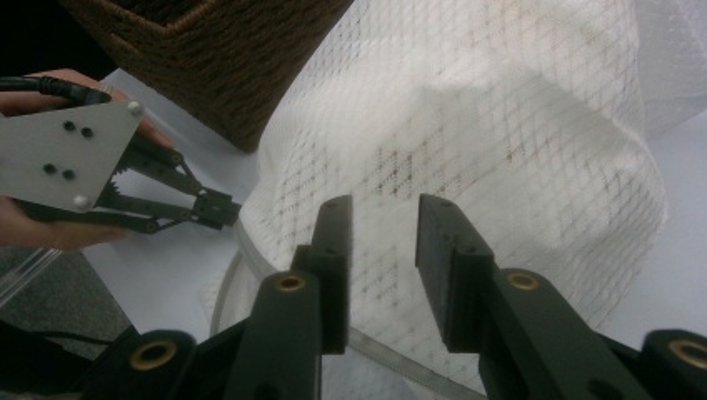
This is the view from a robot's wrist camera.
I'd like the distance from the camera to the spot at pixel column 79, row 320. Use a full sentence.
The spot at pixel column 79, row 320 lies at roughly 109.0 cm from the camera.
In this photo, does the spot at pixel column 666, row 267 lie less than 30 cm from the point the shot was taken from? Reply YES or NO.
YES
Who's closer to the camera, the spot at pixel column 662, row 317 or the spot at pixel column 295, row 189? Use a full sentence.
For the spot at pixel column 662, row 317 versus the spot at pixel column 295, row 189, closer to the camera is the spot at pixel column 295, row 189.
